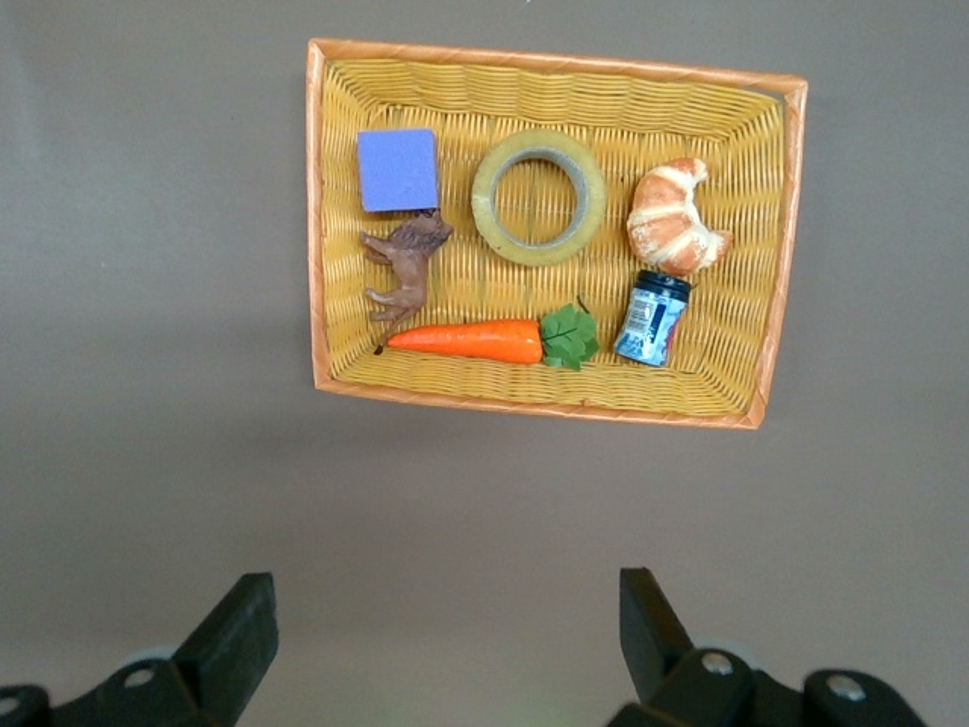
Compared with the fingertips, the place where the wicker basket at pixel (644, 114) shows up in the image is higher.
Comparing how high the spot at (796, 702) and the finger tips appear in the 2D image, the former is lower.
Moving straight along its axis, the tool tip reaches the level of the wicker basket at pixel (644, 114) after 35.5 cm.
